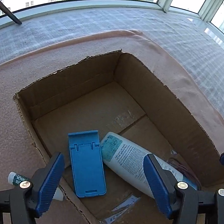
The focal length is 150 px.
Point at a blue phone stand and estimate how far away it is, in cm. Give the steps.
Position in the image: (87, 163)
Edge pixels: (71, 166), (102, 162)
Size in pixels = √((102 - 71)² + (166 - 162)²) = 31 px
True size ≈ 3.6 cm
Depth = focal length × true size / size in pixels = 150 × 3.6 / 31 = 17.4 cm
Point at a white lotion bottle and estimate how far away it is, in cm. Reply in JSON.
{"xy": [132, 163], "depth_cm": 16.3}
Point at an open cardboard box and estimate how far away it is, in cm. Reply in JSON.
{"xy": [154, 78], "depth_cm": 19.5}
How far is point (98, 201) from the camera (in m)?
0.158
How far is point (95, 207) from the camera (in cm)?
15.3
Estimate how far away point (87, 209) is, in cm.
14.1
